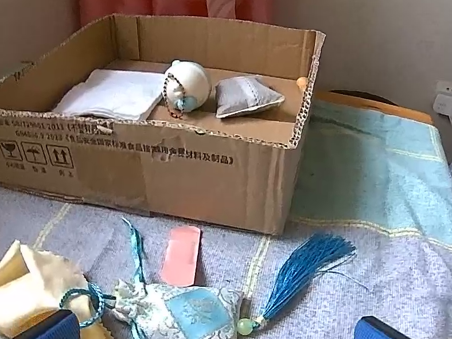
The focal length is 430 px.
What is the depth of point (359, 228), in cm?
30.2
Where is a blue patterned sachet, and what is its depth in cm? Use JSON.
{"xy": [184, 320], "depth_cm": 22.7}
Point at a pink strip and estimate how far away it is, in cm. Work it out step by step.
Location: (181, 262)
Opposite edges: (164, 254), (198, 257)
Size in the image = sqrt((198 - 164)**2 + (257 - 254)**2) = 34 px
Real size ~ 2.3 cm
Depth = focal length * real size / size in the image = 430 * 2.3 / 34 = 29.1 cm
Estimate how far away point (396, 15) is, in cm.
97.3
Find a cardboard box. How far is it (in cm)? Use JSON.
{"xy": [141, 167], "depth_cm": 28.2}
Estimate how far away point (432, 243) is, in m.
0.290
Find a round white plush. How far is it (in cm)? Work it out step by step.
Location: (187, 82)
Opposite edges: (162, 86), (210, 92)
Size in the image = sqrt((210 - 162)**2 + (92 - 86)**2) = 48 px
Real size ~ 4.4 cm
Depth = focal length * real size / size in the image = 430 * 4.4 / 48 = 39.4 cm
